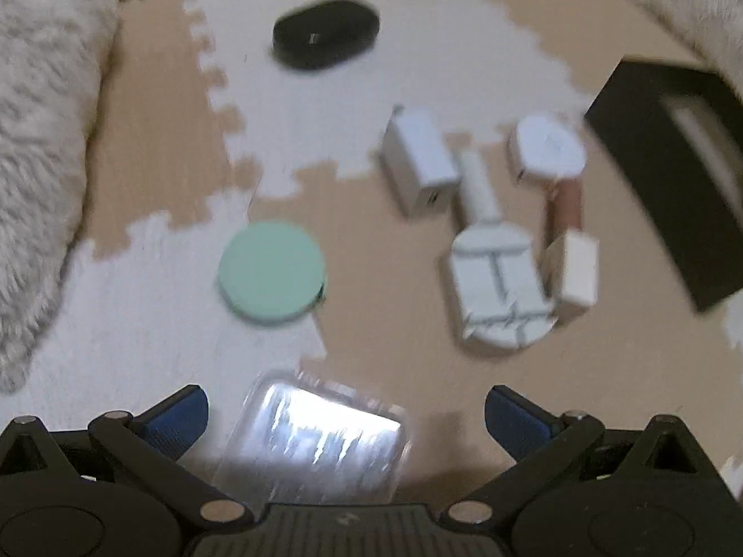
Operator: What's the z-distance of the box from the camera?
Robot: 20.0 cm
Operator: What is the true 3D distance from the floor mat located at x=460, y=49 to the oval case located at x=326, y=30?
Robot: 11.7 cm
Operator: Which lies at the greater depth: the round lid or the oval case?
Robot: the oval case
Operator: What's the grasp width for the round lid?
Robot: 5.2 cm
